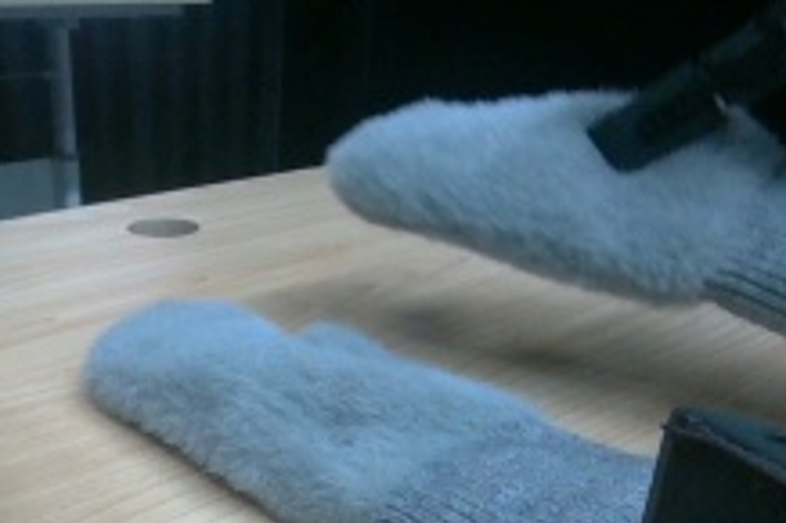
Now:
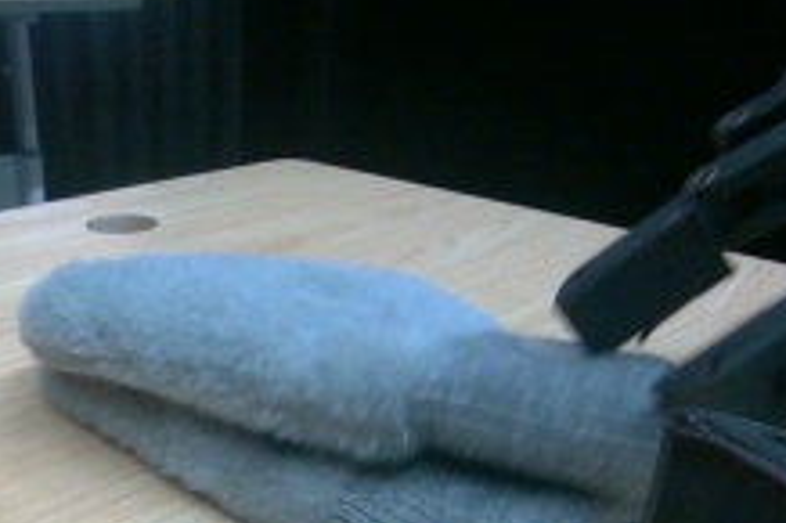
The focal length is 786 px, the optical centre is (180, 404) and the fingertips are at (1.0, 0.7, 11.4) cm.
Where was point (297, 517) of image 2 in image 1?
[345, 522]
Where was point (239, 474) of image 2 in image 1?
[287, 476]
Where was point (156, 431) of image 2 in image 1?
[204, 430]
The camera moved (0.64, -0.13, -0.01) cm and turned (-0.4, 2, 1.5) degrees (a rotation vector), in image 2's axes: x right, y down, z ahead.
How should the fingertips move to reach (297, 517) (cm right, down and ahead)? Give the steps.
Same point in image 1: (345, 522)
Lens distortion: small
Without the rotation = (345, 522) rotated by (0.4, -2, -1.5) degrees = (319, 512)
Shift in x = 319 − 297 = 22 px
Pixels from centre = 319 − 180 = 139 px
Depth = (focal length × move right − pixels from centre × move ahead) ÷ shift = (786 × 0.64 − 139 × (-0.01)) ÷ 22 = (503.04 − (-1.39)) ÷ 22 = 504.43 ÷ 22 = 22.9 cm
Right of the camera = (x − centre x) × depth ÷ focal length = (297 − 180) × 22.9 ÷ 786 = 3.4 cm
Down from the camera = (y − centre y) × depth ÷ focal length = (517 − 404) × 22.9 ÷ 786 = 3.3 cm
From the fingertips = (right, down, depth) − fingertips = (3.4, 3.3, 22.9) − (1.0, 0.7, 11.4) = (2.4, 2.6, 11.5) cm
Between the fingers? no
